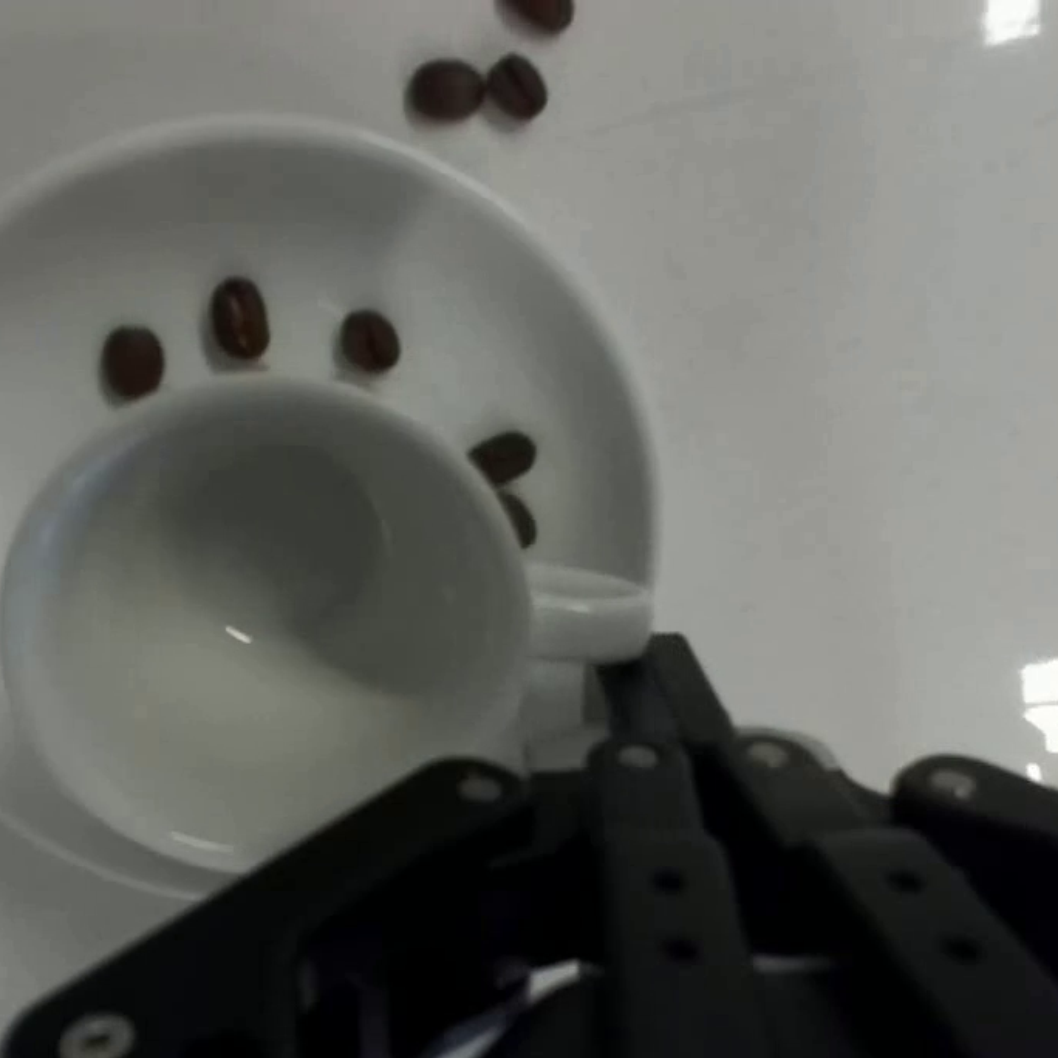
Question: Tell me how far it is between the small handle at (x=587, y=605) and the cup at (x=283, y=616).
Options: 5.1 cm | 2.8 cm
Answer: 5.1 cm

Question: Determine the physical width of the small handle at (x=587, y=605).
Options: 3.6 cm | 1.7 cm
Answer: 1.7 cm

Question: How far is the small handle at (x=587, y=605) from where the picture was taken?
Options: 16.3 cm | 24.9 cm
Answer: 16.3 cm

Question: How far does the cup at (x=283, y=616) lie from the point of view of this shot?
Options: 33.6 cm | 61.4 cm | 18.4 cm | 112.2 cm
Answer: 18.4 cm

